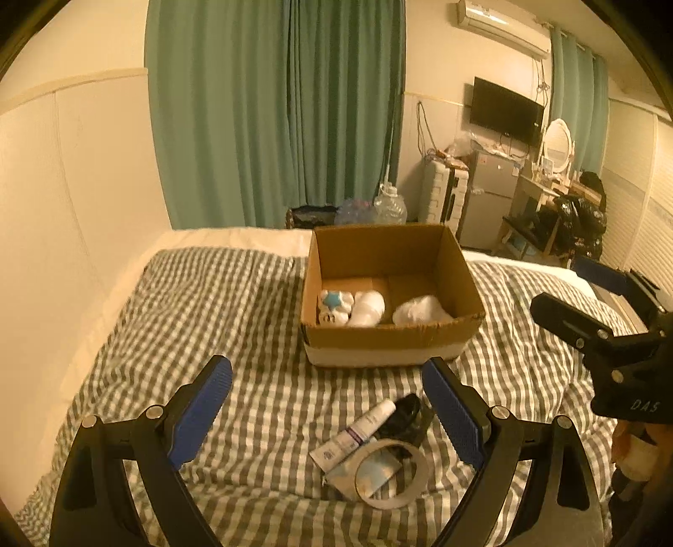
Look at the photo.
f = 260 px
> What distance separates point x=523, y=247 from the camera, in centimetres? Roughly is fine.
Roughly 172 cm
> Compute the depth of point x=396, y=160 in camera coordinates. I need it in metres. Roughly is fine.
Roughly 1.97 m
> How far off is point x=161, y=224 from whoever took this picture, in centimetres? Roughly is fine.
Roughly 68 cm
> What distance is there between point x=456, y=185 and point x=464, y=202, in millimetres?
Roughly 199 mm
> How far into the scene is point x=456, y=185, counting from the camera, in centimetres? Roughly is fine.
Roughly 157 cm
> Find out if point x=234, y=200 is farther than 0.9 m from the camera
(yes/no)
Yes
